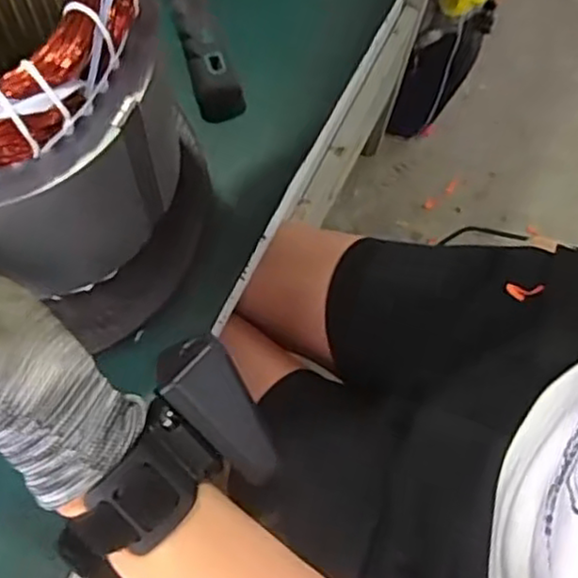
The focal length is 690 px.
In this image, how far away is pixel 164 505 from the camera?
0.882ft

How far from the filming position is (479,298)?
57.7 centimetres

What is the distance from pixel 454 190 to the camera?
1173 mm

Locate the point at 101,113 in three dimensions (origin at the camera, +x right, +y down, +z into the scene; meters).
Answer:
(-0.074, -0.068, 0.270)

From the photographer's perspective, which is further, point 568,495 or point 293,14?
point 293,14

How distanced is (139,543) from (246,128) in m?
0.263

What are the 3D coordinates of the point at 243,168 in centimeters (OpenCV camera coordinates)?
(-2.9, -7.3, 43.3)

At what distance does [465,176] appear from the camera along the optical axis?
122.3 cm

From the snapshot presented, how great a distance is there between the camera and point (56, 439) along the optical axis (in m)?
0.254

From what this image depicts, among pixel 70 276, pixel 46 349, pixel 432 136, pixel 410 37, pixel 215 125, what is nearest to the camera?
pixel 46 349

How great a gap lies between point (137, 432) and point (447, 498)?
0.263 meters

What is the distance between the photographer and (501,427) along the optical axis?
0.463 meters

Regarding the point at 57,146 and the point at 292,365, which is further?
the point at 292,365

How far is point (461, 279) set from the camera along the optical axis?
1.948 feet

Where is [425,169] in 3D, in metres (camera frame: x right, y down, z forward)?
(0.233, -0.201, 1.224)

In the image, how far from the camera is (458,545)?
442mm

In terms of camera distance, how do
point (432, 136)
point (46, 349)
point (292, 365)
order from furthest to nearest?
point (432, 136) → point (292, 365) → point (46, 349)

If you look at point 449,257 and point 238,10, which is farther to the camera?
point 449,257

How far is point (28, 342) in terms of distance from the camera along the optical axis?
10.09 inches

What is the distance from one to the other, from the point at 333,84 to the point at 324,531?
298 millimetres

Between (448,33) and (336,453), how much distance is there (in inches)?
29.13

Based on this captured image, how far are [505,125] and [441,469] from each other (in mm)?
914

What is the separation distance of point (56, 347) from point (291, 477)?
26.3 centimetres
